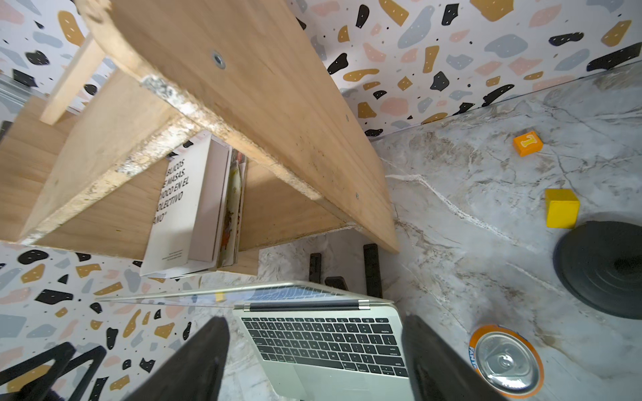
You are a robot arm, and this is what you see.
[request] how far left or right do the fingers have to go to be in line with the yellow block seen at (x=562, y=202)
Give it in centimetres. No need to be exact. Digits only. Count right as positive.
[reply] 35
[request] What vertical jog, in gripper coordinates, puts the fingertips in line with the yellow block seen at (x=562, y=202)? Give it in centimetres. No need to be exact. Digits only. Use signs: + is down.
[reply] 6
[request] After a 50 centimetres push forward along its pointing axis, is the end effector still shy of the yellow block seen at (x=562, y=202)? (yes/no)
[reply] No.
